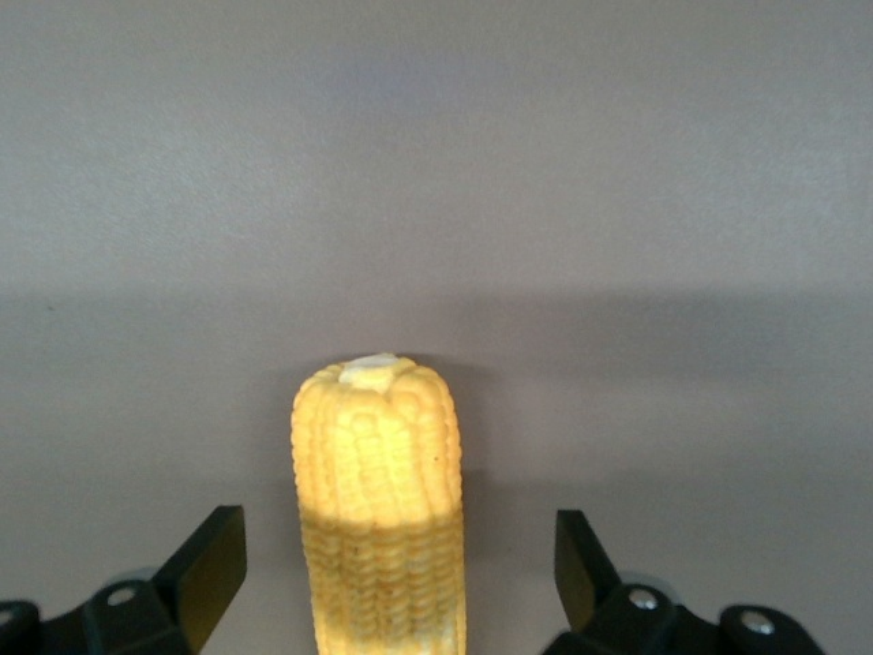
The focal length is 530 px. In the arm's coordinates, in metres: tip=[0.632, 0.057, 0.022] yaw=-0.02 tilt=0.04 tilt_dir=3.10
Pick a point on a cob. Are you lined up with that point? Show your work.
Cob: at (378, 505)
Where the gripper would land: (405, 521)
Offset right in the image ≈ -0.005 m
Offset up in the image ≈ 0.015 m
Image right, in the arm's axes = (cos(yaw), sin(yaw)) = (cos(-0.02), sin(-0.02)) = (1.000, -0.020)
Image up, in the arm's axes = (-sin(yaw), cos(yaw)) = (0.020, 1.000)
Move = offset right × image right + offset up × image up = -0.005 × (1.000, -0.020) + 0.015 × (0.020, 1.000) = (-0.005, 0.015) m
Target = tip + move = (0.632, 0.057) + (-0.005, 0.015) = (0.627, 0.072) m
Length of the move = √((-0.005)² + 0.015²) = 0.016 m
Lined up (within 0.02 m)? 0.016 < 0.02, so yes
